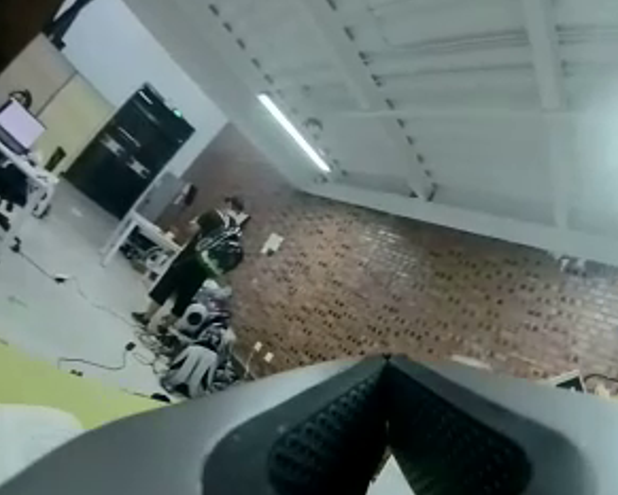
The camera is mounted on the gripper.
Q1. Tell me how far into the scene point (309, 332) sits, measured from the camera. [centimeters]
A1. 352.5 cm

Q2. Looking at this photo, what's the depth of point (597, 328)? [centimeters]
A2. 178.4 cm

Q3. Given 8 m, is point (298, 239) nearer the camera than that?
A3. Yes

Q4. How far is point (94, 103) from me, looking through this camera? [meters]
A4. 4.789 m

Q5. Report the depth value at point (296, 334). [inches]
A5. 142.5 in

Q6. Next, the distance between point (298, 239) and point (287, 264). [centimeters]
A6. 39.0 cm

